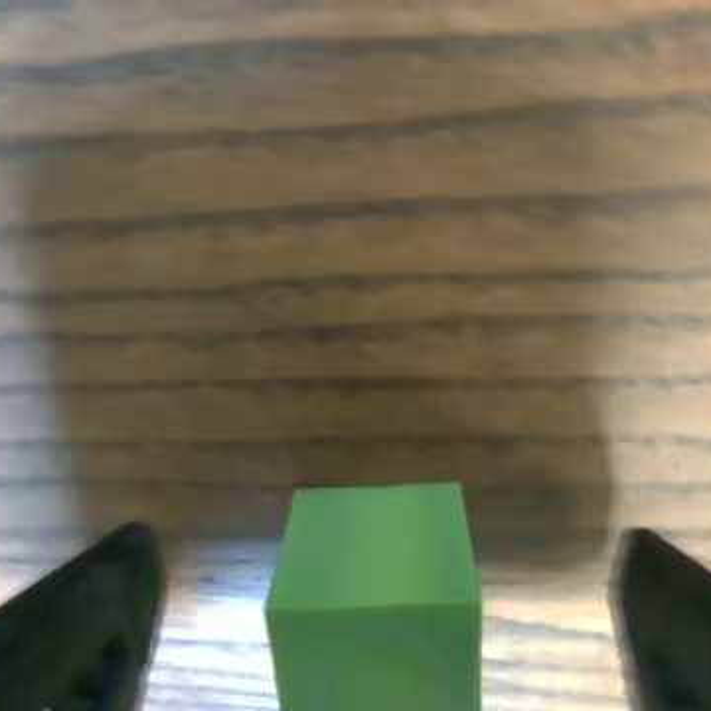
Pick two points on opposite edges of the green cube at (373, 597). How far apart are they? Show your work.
True size ≈ 2.5 cm
Edge pixels: (269, 597), (480, 597)
Size in the image = 480 - 269 = 211 px
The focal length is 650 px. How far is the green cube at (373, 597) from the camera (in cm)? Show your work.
Depth = focal length × true size / size in the image = 650 × 2.5 / 211 = 7.7 cm
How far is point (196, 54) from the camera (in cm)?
8.5
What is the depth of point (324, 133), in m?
0.088
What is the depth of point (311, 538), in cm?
8.4
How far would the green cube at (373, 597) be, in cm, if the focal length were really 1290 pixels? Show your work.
Depth = focal length × true size / size in the image = 1290 × 2.5 / 211 = 15.3 cm
